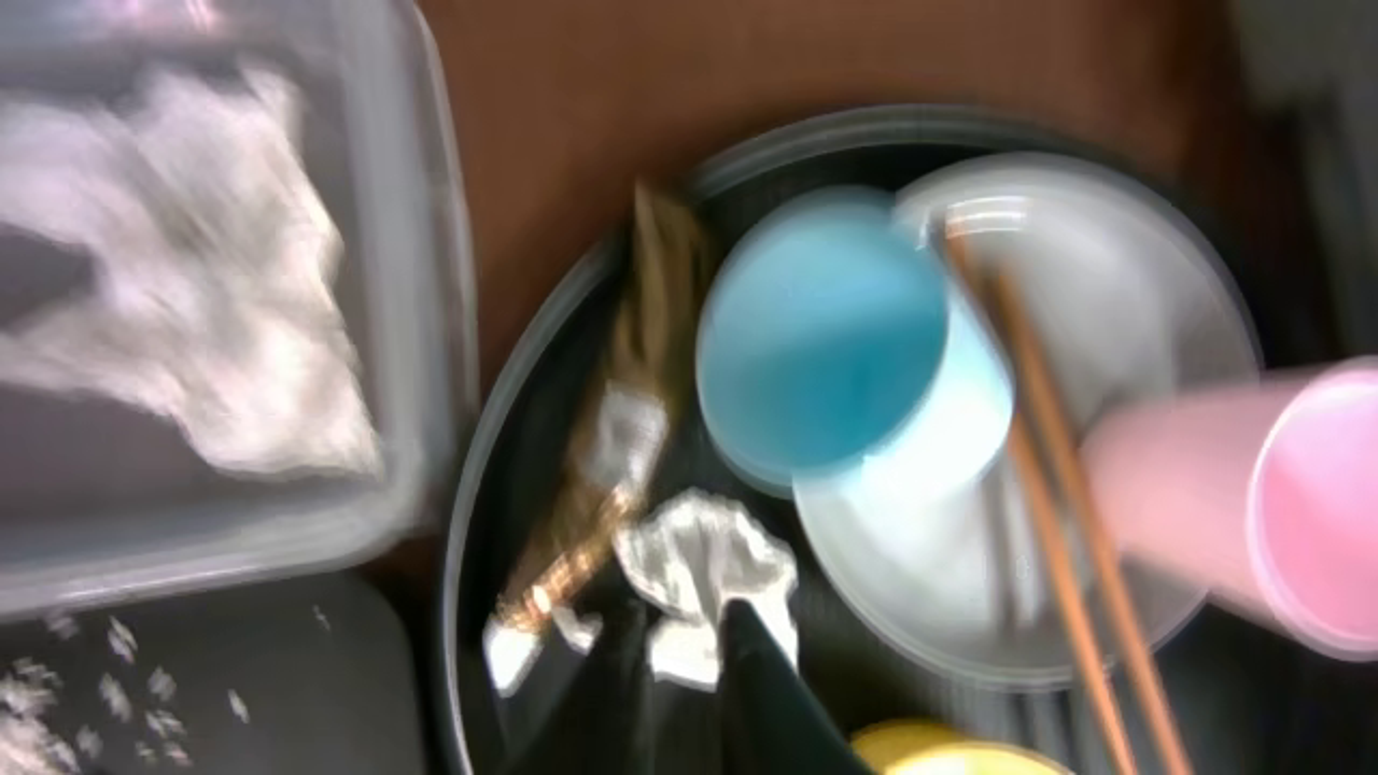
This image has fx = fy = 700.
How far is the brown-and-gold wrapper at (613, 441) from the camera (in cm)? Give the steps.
Real span ≈ 14.1 cm
Opposite edges: (559, 605), (690, 213)
Span in the image = √((690 − 559)² + (605 − 213)²) = 413 px
Distance from the camera = focal length × real span / span in the image = 700 × 14.1 / 413 = 23.9 cm
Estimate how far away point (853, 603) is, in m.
0.245
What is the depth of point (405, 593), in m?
0.245
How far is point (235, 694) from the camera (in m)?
0.237
